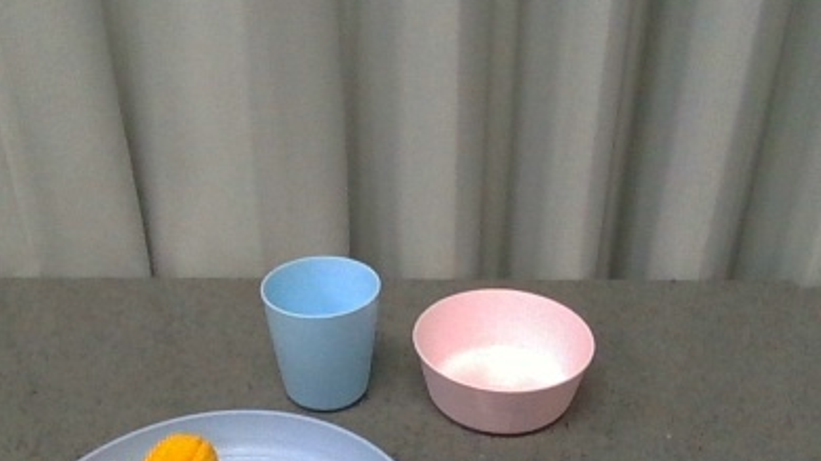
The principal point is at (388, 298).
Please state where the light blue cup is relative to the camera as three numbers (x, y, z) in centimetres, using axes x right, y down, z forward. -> (-5.0, 1.6, 51.2)
